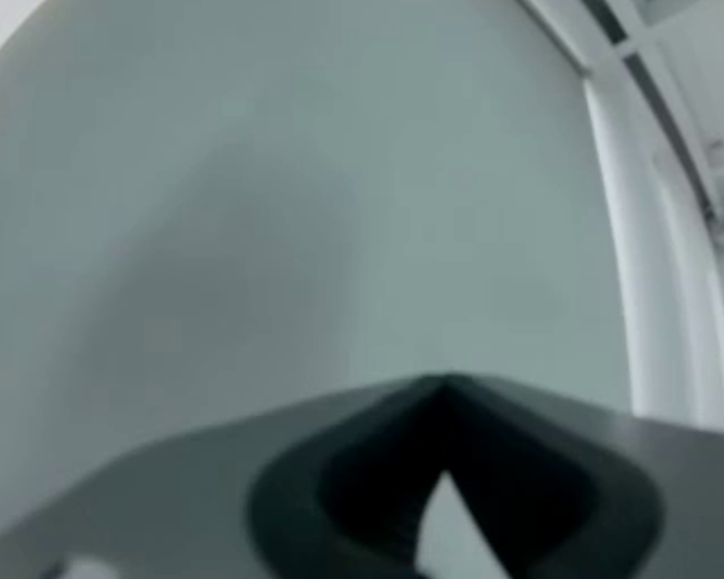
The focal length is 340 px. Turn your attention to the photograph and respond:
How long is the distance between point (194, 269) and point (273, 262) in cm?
7.9

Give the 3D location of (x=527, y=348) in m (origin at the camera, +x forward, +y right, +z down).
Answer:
(0.596, 0.300, 0.121)

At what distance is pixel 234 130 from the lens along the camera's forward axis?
0.353 metres

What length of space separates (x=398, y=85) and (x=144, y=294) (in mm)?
470

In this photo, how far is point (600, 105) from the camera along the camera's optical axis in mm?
1153

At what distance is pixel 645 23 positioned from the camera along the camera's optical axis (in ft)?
3.137

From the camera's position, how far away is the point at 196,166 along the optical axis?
1.081 ft

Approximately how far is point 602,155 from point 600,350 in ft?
2.871

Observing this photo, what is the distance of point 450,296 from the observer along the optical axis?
19.69 inches

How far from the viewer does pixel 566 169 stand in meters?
0.852

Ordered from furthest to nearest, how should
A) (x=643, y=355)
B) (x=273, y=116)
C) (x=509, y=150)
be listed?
(x=643, y=355)
(x=509, y=150)
(x=273, y=116)

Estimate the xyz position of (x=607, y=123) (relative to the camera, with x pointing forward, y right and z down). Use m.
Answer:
(1.120, 1.061, -0.694)

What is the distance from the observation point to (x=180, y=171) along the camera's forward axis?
321 mm

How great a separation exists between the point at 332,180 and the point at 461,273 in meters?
0.248

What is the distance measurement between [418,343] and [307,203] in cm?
22.8

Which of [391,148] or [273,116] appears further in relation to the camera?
[391,148]

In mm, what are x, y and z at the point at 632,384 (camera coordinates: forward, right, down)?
(924, 855, 364)

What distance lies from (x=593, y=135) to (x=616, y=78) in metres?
0.387

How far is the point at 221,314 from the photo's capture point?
33.2 cm

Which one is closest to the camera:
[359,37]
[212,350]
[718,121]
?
[212,350]

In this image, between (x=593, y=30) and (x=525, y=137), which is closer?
(x=525, y=137)

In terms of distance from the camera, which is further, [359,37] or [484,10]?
[484,10]

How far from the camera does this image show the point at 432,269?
0.488 metres
